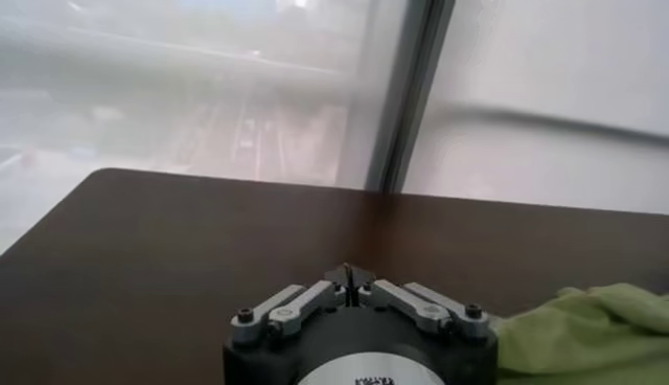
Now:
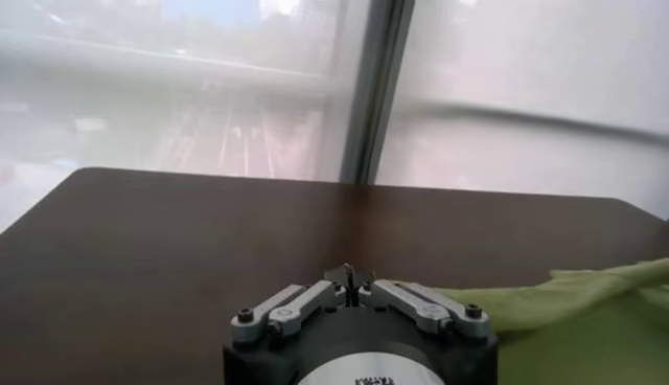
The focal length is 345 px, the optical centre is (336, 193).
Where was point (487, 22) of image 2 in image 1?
[533, 20]
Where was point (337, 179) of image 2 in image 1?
[362, 186]
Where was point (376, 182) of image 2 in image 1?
[404, 190]
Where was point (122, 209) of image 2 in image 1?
[141, 218]
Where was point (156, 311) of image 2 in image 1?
[178, 344]
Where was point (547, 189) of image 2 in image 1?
[583, 200]
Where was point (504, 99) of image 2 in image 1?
[544, 104]
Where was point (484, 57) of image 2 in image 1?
[526, 58]
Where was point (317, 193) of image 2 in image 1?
[347, 202]
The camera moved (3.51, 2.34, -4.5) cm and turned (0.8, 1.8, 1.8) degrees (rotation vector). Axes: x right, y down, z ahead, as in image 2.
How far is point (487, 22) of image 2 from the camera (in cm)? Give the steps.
In image 1: (533, 20)
Lens distortion: small
Corrected for the turn = (533, 20) rotated by (-0.8, -1.8, -1.8) degrees = (512, 23)
Parallax in x = 512 - 487 = 25 px
Pixels from centre = 512 - 336 = 176 px
Depth = (focal length * move right - pixels from centre * move ahead) / parallax = (345 * 3.51 - 176 * (-4.5)) / 25 = (1210.95 - (-792)) / 25 = 2002.95 / 25 = 80.1 cm
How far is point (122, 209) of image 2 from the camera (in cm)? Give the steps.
In image 1: (141, 218)
Lens distortion: small
Corrected for the turn = (141, 218) rotated by (-0.8, -1.8, -1.8) degrees = (127, 230)
Parallax in y = 230 - 209 = 21 px
Pixels from centre = 230 - 193 = 37 px
Depth = (focal length * move down - pixels from centre * move ahead) / parallax = (345 * 2.34 - 37 * (-4.5)) / 21 = (807.3 - (-166.5)) / 21 = 973.8 / 21 = 46.4 cm
